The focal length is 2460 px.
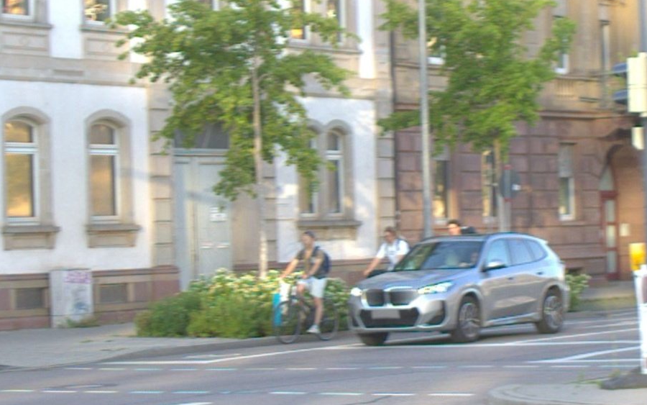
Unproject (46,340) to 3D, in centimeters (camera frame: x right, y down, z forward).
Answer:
(-442, 219, 3907)

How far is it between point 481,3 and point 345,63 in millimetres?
6403

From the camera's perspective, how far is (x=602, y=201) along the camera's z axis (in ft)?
202

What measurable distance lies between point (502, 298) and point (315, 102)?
770 cm

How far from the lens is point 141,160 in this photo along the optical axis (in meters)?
46.3

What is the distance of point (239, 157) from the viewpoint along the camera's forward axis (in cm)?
4956

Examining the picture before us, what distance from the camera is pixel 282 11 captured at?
42.1 metres

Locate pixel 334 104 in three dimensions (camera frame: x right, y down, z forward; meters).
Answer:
(0.24, -2.04, 51.68)

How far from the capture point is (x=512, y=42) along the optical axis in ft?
160

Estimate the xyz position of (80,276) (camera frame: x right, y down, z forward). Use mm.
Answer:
(-4362, 1315, 44042)

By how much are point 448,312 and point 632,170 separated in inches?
1134

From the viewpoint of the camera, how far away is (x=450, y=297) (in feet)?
120

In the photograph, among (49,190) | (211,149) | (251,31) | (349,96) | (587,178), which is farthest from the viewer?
(587,178)

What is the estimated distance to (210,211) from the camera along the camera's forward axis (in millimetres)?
48620

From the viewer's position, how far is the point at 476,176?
2225 inches

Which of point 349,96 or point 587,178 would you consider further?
point 587,178

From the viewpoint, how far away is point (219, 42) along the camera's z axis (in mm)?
43042

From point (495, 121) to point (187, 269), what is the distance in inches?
308

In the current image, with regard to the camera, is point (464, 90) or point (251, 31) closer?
point (251, 31)

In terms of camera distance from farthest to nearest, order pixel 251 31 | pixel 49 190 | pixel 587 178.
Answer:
pixel 587 178
pixel 49 190
pixel 251 31

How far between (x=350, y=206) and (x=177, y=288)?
6442 mm

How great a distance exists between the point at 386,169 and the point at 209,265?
623cm

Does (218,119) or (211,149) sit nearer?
(218,119)
